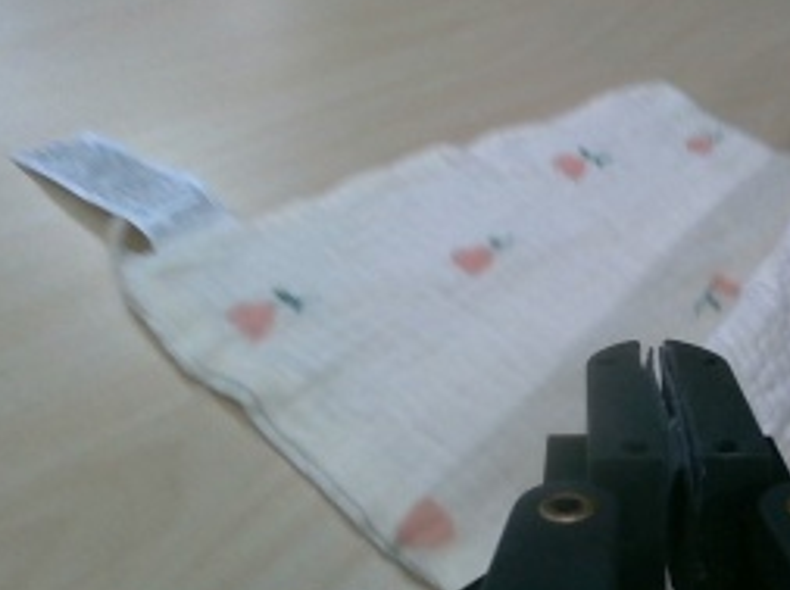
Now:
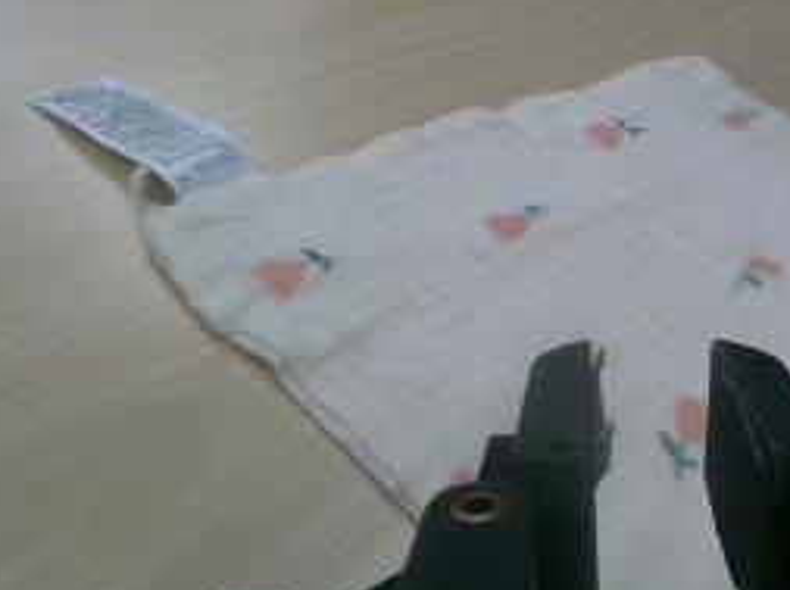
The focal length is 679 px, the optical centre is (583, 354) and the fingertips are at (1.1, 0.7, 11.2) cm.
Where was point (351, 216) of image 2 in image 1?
[322, 257]
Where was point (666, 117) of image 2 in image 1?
[632, 145]
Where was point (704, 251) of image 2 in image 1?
[666, 276]
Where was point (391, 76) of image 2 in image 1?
[363, 117]
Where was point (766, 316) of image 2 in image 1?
[723, 337]
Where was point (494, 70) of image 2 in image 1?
[466, 105]
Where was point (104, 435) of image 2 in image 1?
[86, 482]
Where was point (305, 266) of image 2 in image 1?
[276, 307]
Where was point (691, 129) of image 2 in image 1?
[656, 156]
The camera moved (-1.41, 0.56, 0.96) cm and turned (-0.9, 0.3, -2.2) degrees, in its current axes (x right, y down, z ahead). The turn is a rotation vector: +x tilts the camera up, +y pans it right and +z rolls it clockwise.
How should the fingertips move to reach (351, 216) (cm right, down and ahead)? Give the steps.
Match in image 1: (322, 257)
Lens distortion: small
Corrected for the turn = (322, 257) rotated by (0.9, -0.3, 2.2) degrees = (321, 236)
Parallax in x = 321 − 351 = -30 px
Pixels from centre = 321 − 583 = -262 px
Depth = (focal length × move right − pixels from centre × move ahead) ÷ parallax = (679 × (-1.41) − (-262) × 0.96) ÷ (-30) = (-957.39 − (-251.52)) ÷ (-30) = -705.87 ÷ (-30) = 23.5 cm
Right of the camera = (x − centre x) × depth ÷ focal length = (351 − 583) × 23.5 ÷ 679 = -8.0 cm
Down from the camera = (y − centre y) × depth ÷ focal length = (216 − 354) × 23.5 ÷ 679 = -4.8 cm
Offset = (right, down, depth) − fingertips = (-8.0, -4.8, 23.5) − (1.1, 0.7, 11.2) = (-9.1, -5.5, 12.3) cm
If I closed now, would that point be between the fingertips? no
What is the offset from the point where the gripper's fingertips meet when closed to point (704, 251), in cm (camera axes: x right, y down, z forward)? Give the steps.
Match in image 1: (666, 276)
Lens distortion: small
Corrected for the turn = (666, 276) rotated by (0.9, -0.3, 2.2) degrees = (666, 268)
Parallax in x = 666 − 704 = -38 px
Pixels from centre = 666 − 583 = 83 px
Depth = (focal length × move right − pixels from centre × move ahead) ÷ parallax = (679 × (-1.41) − 83 × 0.96) ÷ (-38) = (-957.39 − 79.68) ÷ (-38) = -1037.07 ÷ (-38) = 27.3 cm
Right of the camera = (x − centre x) × depth ÷ focal length = (704 − 583) × 27.3 ÷ 679 = 4.9 cm
Down from the camera = (y − centre y) × depth ÷ focal length = (251 − 354) × 27.3 ÷ 679 = -4.1 cm
Offset = (right, down, depth) − fingertips = (4.9, -4.1, 27.3) − (1.1, 0.7, 11.2) = (3.8, -4.8, 16.1) cm
If I closed now, would that point be between the fingertips? no
